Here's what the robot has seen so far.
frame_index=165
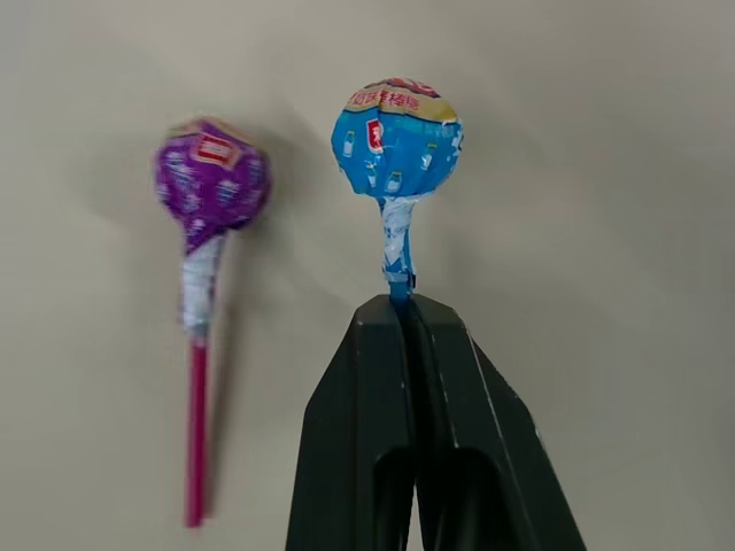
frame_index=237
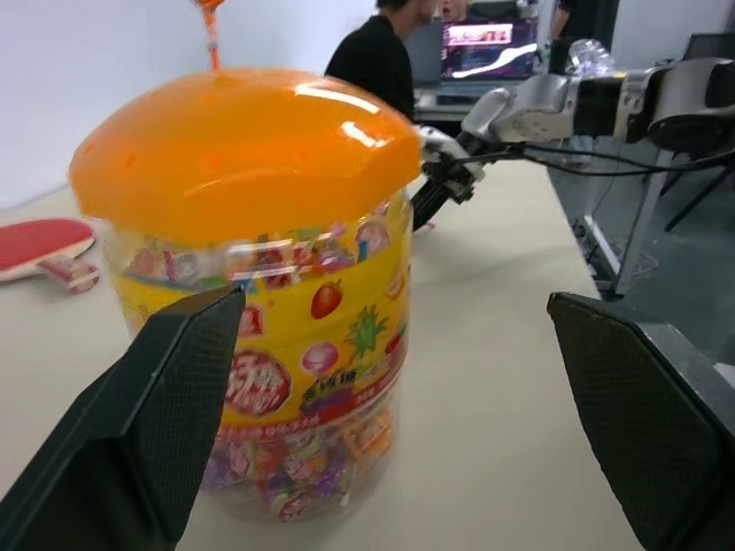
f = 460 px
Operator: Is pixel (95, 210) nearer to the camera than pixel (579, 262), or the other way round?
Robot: The closer one is pixel (95, 210).
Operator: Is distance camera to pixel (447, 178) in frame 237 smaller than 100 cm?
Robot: yep
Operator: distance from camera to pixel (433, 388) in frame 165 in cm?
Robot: Its depth is about 6.6 cm.
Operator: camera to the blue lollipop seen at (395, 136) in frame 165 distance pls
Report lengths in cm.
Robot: I'd estimate 9.4 cm.
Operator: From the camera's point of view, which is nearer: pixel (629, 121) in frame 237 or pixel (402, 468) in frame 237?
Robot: Pixel (402, 468) in frame 237, by the look of it.
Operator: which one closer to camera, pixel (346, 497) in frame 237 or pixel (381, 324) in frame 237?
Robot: Pixel (381, 324) in frame 237, it seems.
